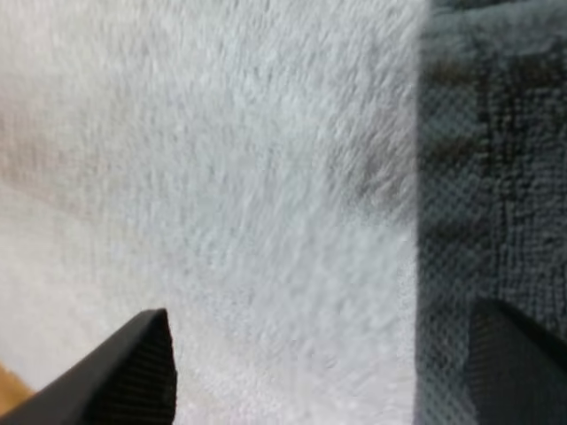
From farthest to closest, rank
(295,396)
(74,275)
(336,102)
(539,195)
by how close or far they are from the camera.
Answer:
(74,275) → (295,396) → (336,102) → (539,195)

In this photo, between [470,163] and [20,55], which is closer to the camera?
[470,163]

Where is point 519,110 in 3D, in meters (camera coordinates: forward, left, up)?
(0.144, -0.061, 0.029)

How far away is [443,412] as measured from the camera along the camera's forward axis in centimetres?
19.2

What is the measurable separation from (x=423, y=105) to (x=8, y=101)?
251mm

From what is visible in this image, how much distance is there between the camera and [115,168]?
0.274 m

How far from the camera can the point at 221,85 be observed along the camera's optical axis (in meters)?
0.215

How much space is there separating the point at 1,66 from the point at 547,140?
287mm

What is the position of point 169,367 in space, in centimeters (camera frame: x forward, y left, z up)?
(10.6, 2.3, -2.9)

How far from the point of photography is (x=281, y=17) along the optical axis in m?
0.189

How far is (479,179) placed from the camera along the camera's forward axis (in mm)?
157

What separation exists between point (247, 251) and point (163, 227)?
0.178 feet

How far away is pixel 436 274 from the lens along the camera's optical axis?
0.176 meters

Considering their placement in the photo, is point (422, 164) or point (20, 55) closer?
point (422, 164)

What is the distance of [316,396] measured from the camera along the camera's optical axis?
9.13 inches

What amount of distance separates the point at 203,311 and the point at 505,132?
0.165 m

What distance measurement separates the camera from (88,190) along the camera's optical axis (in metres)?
0.291

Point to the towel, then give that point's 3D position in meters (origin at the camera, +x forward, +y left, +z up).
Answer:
(492, 177), at (0.155, -0.058, 0.012)
